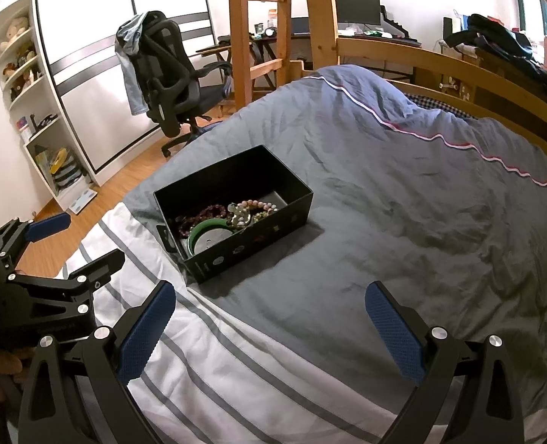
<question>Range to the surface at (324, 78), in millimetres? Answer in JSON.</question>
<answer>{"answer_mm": 478}</answer>
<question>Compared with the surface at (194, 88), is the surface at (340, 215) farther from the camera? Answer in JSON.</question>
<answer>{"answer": false}</answer>
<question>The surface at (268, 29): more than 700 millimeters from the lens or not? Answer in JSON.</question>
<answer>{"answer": true}</answer>
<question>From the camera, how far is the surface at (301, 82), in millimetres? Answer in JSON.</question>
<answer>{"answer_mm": 489}</answer>
